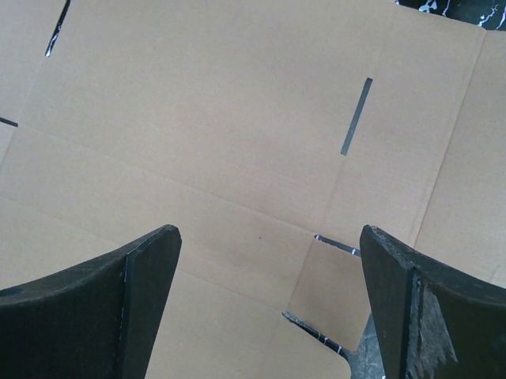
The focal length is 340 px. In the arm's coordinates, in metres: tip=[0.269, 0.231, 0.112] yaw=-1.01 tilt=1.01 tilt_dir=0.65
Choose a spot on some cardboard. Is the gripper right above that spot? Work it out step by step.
Cardboard: pixel (211, 142)
Where the gripper would land: (291, 235)
Offset right in the picture ≈ -0.059 m
Offset up in the picture ≈ 0.070 m
Picture right, in the arm's axes = (cos(yaw), sin(yaw)) = (cos(-1.01), sin(-1.01)) = (0.532, -0.847)
Picture up, in the arm's axes = (-sin(yaw), cos(yaw)) = (0.847, 0.532)
Move = offset right × picture right + offset up × picture up = -0.059 × (0.532, -0.847) + 0.070 × (0.847, 0.532) = (0.028, 0.087) m
Goal = tip + move = (0.269, 0.231) + (0.028, 0.087) = (0.297, 0.318) m
Distance to move = √(0.028² + 0.087²) = 0.091 m
Lined up (within 0.02 m)? 0.091 ≥ 0.02, so no
